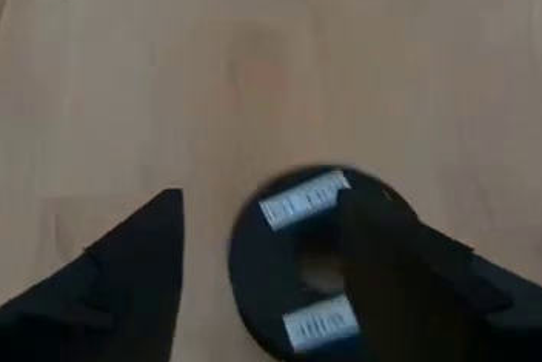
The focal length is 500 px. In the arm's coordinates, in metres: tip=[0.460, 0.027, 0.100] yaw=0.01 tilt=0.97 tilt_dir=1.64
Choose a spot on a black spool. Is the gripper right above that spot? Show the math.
Black spool: pixel (274, 291)
Spot straight below the gripper: (259, 297)
Error right in the picture ≈ 0.005 m
Error up in the picture ≈ 0.001 m
Picture right, in the arm's axes = (cos(yaw), sin(yaw)) = (cos(0.01), sin(0.01)) = (1.000, 0.010)
Picture up, in the arm's axes = (-sin(yaw), cos(yaw)) = (-0.010, 1.000)
Move = error right × picture right + error up × picture up = 0.005 × (1.000, 0.010) + 0.001 × (-0.010, 1.000) = (0.005, 0.001) m
Target = tip + move = (0.460, 0.027) + (0.005, 0.001) = (0.465, 0.028) m
Length of the move = √(0.005² + 0.001²) = 0.005 m
Lined up (within 0.02 m)? 0.005 < 0.02, so yes
